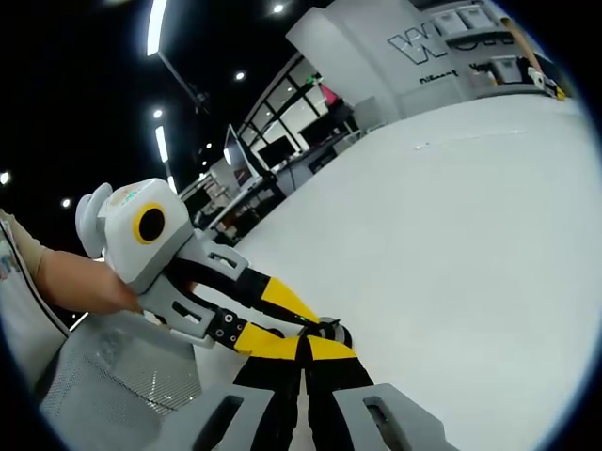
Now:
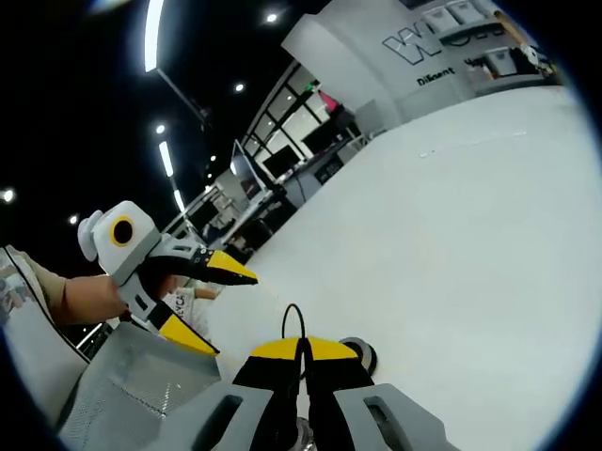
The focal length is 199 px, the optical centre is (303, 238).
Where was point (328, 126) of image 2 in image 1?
[326, 119]
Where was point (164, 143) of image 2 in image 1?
[160, 128]
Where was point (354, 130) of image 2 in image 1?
[351, 124]
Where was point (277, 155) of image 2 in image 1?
[273, 145]
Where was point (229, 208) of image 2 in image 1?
[222, 196]
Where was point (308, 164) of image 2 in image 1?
[303, 156]
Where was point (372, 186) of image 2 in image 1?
[365, 175]
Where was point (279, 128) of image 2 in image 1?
[277, 119]
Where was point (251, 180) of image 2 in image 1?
[244, 168]
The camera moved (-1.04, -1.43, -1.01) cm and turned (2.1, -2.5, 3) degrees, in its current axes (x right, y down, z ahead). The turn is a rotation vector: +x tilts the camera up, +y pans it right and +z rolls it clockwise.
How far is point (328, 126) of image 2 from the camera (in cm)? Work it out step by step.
In image 1: (326, 119)
Lens distortion: too large to triangulate
Estimated depth ~ 253.9 cm
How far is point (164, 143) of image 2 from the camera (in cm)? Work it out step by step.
In image 1: (160, 128)
Lens distortion: too large to triangulate
Estimated depth ~ 204.4 cm
